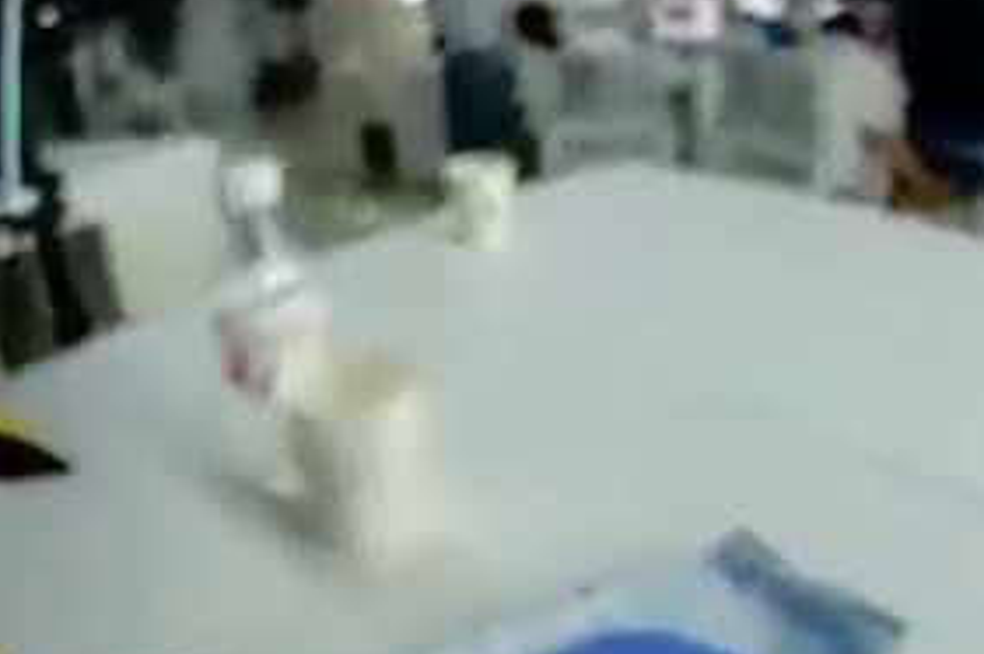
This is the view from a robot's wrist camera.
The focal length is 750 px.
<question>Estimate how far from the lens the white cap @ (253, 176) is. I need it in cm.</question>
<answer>33.4cm</answer>
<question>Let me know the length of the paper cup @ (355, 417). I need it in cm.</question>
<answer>10.1cm</answer>
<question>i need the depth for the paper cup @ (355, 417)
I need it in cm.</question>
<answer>31.7cm</answer>
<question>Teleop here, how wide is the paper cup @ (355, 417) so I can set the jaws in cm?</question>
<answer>5.8cm</answer>
